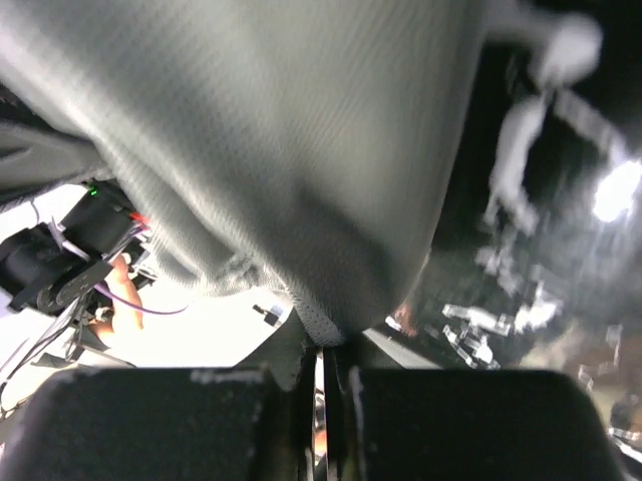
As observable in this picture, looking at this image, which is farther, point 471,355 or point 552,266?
point 471,355

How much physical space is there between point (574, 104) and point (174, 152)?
2.40 inches

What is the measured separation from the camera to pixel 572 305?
76 millimetres

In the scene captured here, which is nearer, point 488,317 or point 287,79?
point 287,79

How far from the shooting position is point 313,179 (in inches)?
2.90

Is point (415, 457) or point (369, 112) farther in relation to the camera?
point (369, 112)

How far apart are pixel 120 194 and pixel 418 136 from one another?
0.449 metres

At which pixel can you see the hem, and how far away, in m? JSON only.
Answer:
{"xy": [323, 326], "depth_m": 0.101}

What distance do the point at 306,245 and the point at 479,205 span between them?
0.122 ft

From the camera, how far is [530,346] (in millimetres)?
110

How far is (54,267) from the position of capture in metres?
0.400

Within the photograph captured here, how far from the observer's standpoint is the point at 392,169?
2.68 inches

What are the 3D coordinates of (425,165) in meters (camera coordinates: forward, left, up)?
(0.066, -0.017, 0.013)

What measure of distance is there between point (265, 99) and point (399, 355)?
5.7cm

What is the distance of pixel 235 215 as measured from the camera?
3.17 inches

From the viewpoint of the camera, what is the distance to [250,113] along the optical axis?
0.206ft

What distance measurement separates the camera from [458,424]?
1.20 inches

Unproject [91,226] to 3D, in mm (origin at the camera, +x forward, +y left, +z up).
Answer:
(434, 260, 20)
